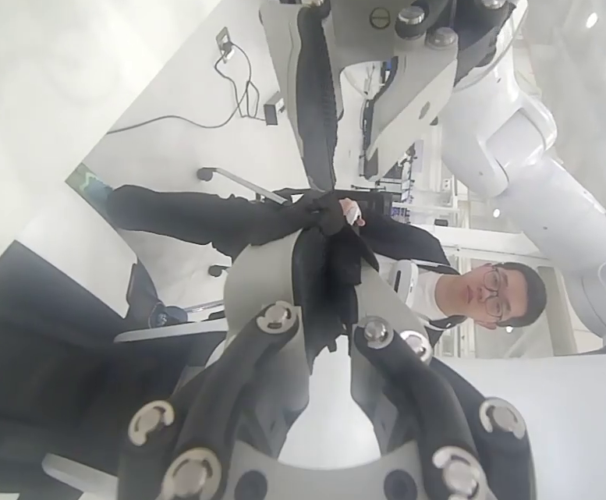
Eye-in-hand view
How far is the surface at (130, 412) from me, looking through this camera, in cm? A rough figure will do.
62

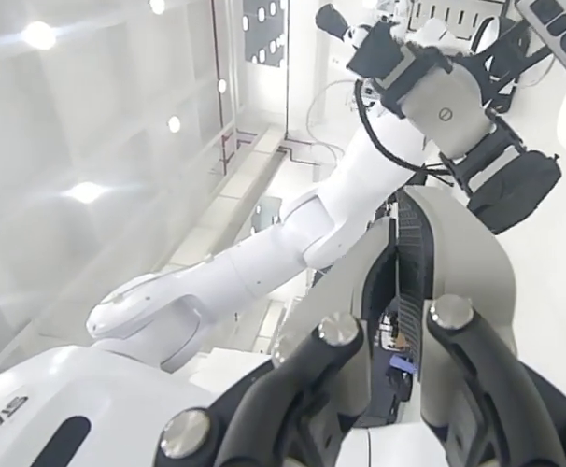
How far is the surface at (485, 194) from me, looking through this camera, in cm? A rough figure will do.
23

